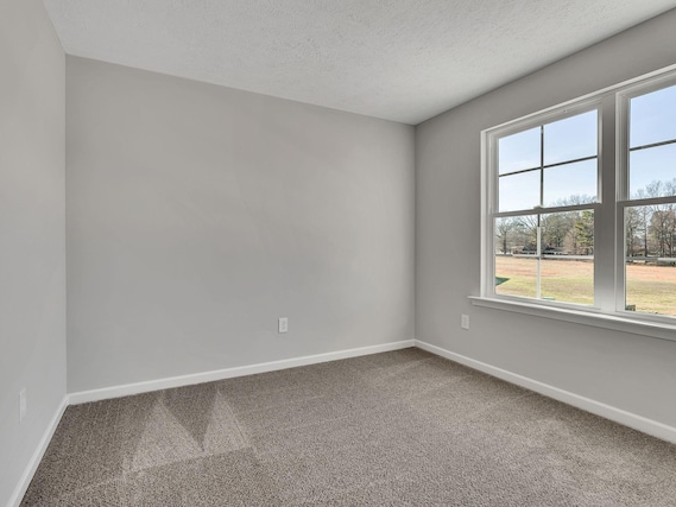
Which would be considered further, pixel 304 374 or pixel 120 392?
pixel 304 374

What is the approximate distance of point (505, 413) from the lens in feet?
7.67

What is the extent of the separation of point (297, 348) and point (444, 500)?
6.12 feet

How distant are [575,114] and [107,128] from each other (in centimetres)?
333

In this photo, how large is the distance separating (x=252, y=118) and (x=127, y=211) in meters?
1.25

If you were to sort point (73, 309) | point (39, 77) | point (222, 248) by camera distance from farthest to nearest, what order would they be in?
point (222, 248), point (73, 309), point (39, 77)

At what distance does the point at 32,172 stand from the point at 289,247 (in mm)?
1835

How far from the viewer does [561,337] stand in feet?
8.36

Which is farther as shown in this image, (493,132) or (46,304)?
(493,132)

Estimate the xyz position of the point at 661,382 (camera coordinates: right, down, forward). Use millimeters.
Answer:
(1845, 741, 2066)

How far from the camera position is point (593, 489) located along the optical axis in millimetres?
1632

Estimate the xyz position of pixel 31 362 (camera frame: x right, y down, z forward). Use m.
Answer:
(-1.48, 0.53, 1.65)

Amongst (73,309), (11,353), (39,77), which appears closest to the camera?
(11,353)

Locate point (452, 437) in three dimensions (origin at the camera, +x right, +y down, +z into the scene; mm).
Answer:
(655, 1063, 2048)

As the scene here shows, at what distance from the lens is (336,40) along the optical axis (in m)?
2.26

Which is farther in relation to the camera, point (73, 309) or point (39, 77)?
point (73, 309)

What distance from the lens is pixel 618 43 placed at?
7.31 feet

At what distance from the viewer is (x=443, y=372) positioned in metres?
3.08

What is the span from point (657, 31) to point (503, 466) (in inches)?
100

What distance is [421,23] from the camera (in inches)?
82.5

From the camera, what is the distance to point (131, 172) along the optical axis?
2.52 m

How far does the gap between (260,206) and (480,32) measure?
6.50ft

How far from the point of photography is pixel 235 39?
2.22 meters
